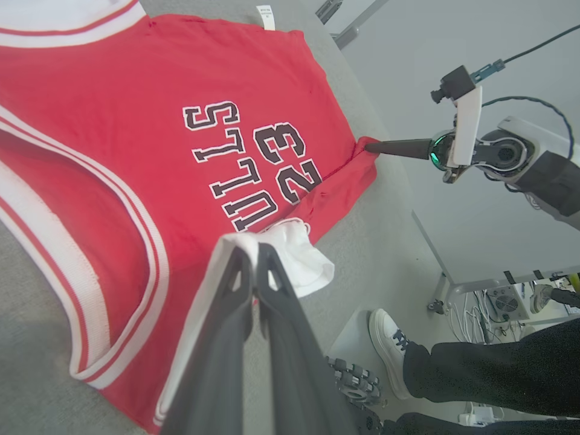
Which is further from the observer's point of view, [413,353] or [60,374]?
[413,353]

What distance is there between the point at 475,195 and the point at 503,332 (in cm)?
141.9

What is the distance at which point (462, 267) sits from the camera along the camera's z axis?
55.39 inches

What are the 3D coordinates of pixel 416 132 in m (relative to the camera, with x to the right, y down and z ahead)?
(0.471, -0.317, 1.167)

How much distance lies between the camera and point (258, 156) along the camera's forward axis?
1.029 feet

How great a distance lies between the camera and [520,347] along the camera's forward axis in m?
0.732

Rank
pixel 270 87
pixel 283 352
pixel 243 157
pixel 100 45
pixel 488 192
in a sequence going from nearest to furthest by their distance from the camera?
pixel 283 352, pixel 100 45, pixel 243 157, pixel 270 87, pixel 488 192

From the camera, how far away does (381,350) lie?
3.263ft

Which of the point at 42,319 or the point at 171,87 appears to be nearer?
the point at 42,319

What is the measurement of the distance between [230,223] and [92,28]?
0.619 feet

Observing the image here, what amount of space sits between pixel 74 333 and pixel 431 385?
1.018 meters

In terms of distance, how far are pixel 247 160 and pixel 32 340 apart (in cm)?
22.4

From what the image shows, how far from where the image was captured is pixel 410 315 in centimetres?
122.5

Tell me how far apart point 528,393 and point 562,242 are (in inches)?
28.98

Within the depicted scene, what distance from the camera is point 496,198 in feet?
3.928

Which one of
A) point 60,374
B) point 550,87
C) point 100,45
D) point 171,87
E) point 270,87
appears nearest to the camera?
point 60,374

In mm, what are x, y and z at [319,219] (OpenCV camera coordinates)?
(34, 2, 348)

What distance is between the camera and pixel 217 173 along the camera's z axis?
0.263 meters

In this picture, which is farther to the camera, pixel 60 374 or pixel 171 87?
pixel 171 87

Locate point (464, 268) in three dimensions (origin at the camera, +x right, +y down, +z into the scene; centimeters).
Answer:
(79.2, 23.4, 140.5)

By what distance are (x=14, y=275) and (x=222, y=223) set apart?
0.466 feet

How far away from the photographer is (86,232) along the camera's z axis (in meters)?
0.167

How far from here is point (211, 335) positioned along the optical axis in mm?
68
